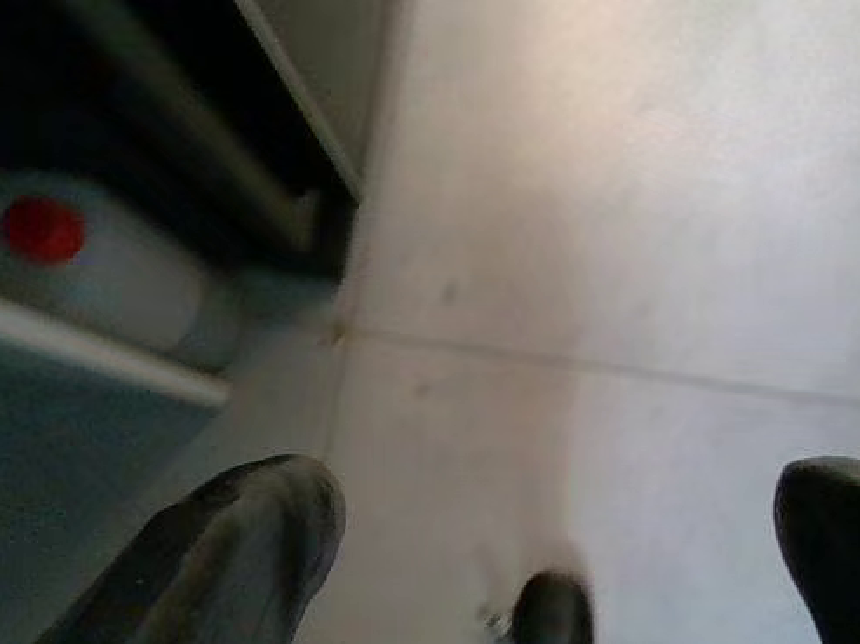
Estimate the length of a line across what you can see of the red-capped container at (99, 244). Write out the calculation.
Real span ≈ 9.7 cm
Endpoints: (71, 326), (115, 199)
Span in pixels = √((115 - 71)² + (326 - 199)²) = 134 px
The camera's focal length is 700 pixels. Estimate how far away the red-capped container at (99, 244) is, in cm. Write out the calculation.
Depth = focal length × real span / span in pixels = 700 × 9.7 / 134 = 50.7 cm
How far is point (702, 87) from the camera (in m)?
0.681
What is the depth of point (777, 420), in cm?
63.0
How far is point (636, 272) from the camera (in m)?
0.663
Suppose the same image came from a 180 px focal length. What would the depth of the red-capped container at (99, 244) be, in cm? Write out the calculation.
Depth = focal length × real span / span in pixels = 180 × 9.7 / 134 = 13.0 cm
